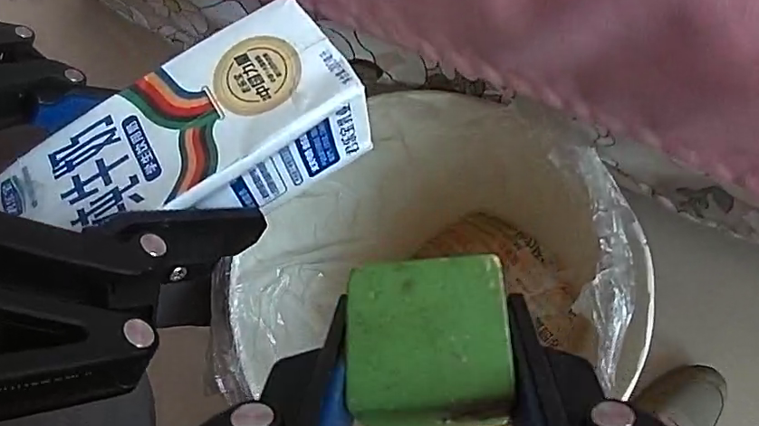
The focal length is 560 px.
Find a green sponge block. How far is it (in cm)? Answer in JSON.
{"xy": [427, 336], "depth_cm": 9.6}
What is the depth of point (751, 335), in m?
0.530
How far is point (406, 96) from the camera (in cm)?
35.7
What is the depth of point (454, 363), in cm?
9.2
